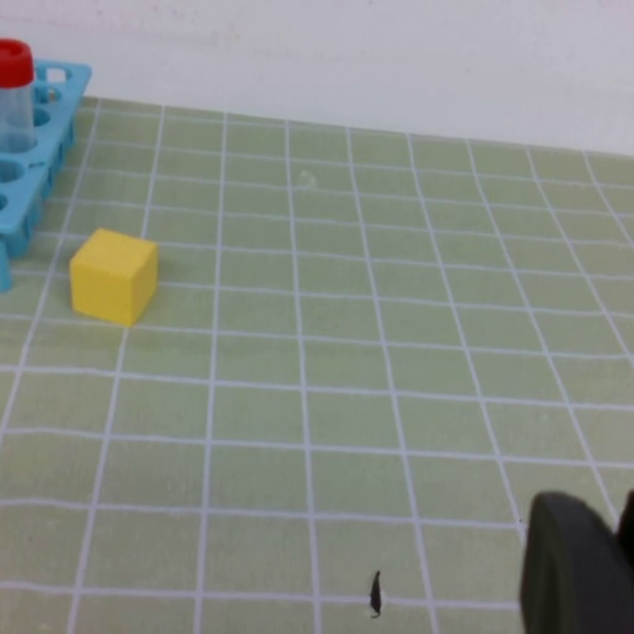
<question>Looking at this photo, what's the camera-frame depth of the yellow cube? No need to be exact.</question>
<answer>Roughly 44 cm.</answer>
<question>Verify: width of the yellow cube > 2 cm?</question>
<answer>Yes.</answer>
